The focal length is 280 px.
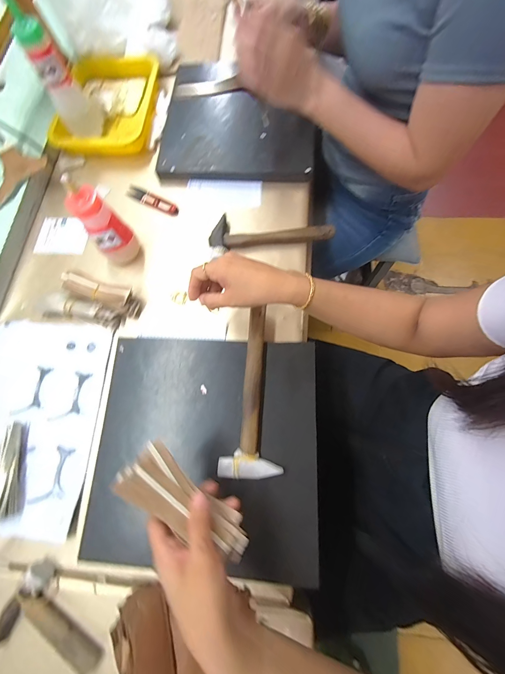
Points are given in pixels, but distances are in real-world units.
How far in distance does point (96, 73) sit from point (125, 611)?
935 mm

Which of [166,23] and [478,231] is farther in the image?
[478,231]

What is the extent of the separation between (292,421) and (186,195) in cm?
45.9

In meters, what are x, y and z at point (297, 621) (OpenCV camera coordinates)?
(0.054, 0.340, 0.336)

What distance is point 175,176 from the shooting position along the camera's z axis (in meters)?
0.545

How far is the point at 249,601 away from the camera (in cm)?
34.9

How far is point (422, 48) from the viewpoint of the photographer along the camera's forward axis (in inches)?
13.61

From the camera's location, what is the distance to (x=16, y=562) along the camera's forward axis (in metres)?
0.380

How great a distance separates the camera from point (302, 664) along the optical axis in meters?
0.252

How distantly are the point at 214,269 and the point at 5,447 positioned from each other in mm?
393

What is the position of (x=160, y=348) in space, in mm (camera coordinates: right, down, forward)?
(-141, 18, 431)

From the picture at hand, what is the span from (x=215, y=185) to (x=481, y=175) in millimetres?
1628

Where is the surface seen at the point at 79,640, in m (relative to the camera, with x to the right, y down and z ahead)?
(-0.209, 0.367, 0.340)

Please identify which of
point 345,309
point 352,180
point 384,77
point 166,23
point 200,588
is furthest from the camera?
point 166,23

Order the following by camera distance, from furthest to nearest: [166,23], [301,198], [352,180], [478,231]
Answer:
1. [478,231]
2. [166,23]
3. [352,180]
4. [301,198]

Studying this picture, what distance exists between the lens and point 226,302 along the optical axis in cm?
35.2

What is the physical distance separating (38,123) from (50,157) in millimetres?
164

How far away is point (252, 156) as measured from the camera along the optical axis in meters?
0.530

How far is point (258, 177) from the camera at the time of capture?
0.529 m

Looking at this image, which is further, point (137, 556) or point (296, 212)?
point (296, 212)

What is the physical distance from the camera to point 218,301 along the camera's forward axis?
0.357 metres

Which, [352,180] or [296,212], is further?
[352,180]

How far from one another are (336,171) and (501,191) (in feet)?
4.828
